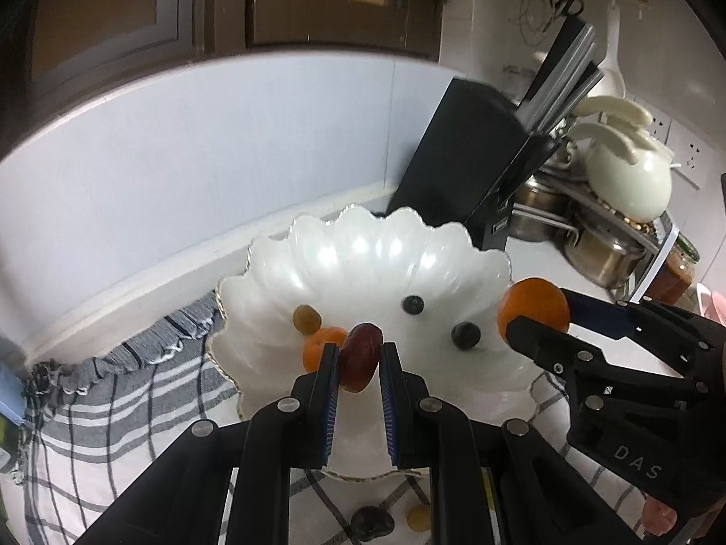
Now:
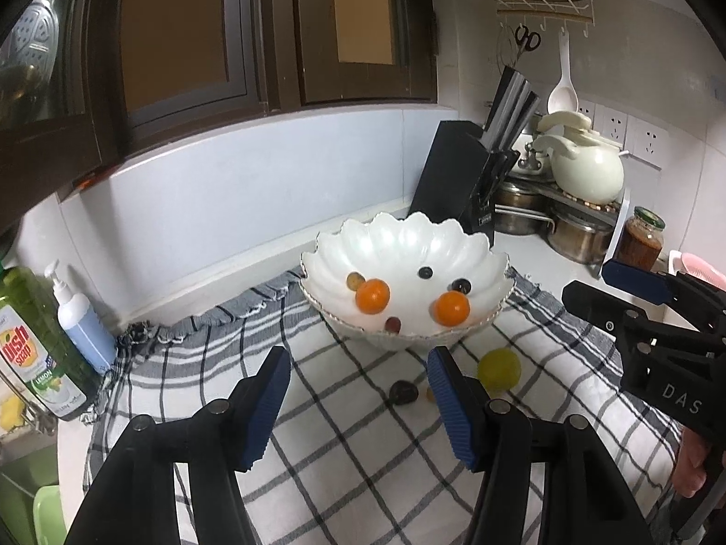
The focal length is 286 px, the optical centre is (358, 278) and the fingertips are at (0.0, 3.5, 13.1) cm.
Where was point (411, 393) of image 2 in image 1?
[385, 525]
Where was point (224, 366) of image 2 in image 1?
[131, 441]
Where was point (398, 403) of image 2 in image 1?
[366, 538]
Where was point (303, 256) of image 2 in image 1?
[222, 284]
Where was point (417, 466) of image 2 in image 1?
out of view
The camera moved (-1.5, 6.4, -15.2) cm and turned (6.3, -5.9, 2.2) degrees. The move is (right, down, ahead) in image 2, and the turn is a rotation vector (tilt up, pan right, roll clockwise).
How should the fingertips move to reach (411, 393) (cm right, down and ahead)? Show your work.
Same point in image 1: (385, 525)
Lens distortion: too large to triangulate
Depth by eye: about 26.6 cm
Right of the camera: about 5.3 cm
Down from the camera: about 11.5 cm
From the fingertips = (right, down, depth) - fingertips = (5.3, 11.5, 26.6) - (0.0, 3.5, 13.1) = (5.3, 8.0, 13.5) cm
If I closed now, would that point be between the fingertips? no
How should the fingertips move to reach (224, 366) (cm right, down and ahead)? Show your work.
Same point in image 1: (131, 441)
Lens distortion: too large to triangulate
Depth by eye: about 31.8 cm
Right of the camera: about -16.8 cm
Down from the camera: about 10.9 cm
From the fingertips = (right, down, depth) - fingertips = (-16.8, 10.9, 31.8) - (0.0, 3.5, 13.1) = (-16.8, 7.4, 18.7) cm
If I closed now, would that point be between the fingertips? no
